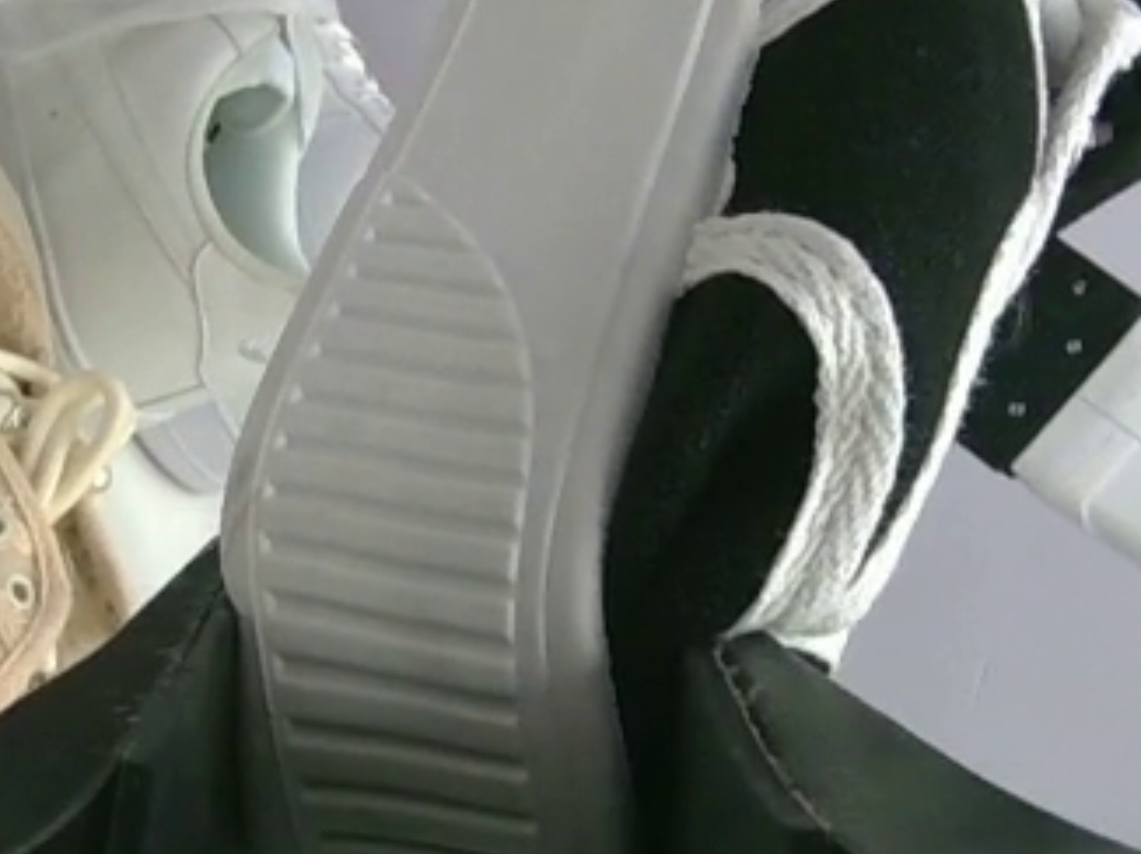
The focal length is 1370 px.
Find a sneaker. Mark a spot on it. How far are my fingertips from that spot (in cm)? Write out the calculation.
Where the fingertips would meet: at (450, 574), depth: about 14.9 cm
Sneaker: at (621, 376), depth: about 11.4 cm
Ahead = object depth - fingertip depth = 11.4 - 14.9 = -3.5 cm
Right of the fingertips: about 1.4 cm
Down from the fingertips: about -2.1 cm
Distance = sqrt(ahead^2 + right^2 + down^2) = sqrt((-3.5)^2 + 1.4^2 + (-2.1)^2) = 4.3 cm
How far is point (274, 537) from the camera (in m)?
0.113
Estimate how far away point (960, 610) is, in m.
0.692
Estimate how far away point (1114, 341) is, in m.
0.359
